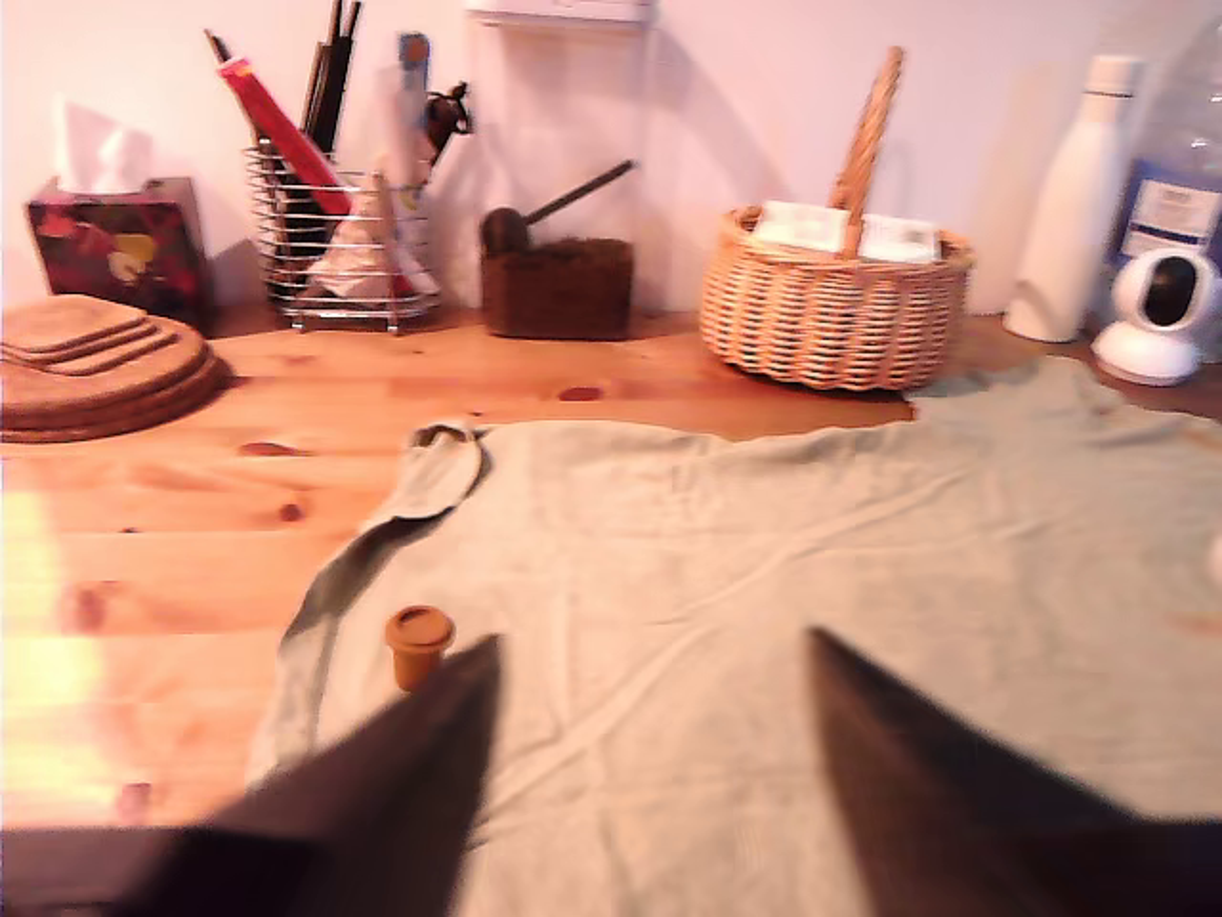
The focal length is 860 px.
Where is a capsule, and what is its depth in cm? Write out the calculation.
Location: (417, 648)
Edges: (393, 679), (433, 607)
Apparent span = √((433 - 393)² + (679 - 607)²) = 82 px
Real span ≈ 3.6 cm
Distance = focal length × real span / apparent span = 860 × 3.6 / 82 = 37.8 cm
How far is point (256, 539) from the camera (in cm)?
49.5
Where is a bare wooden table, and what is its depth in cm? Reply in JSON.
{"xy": [174, 554], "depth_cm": 47.8}
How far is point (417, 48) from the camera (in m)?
0.690
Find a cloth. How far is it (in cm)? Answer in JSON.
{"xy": [764, 554], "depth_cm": 50.7}
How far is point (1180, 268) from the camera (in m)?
0.745
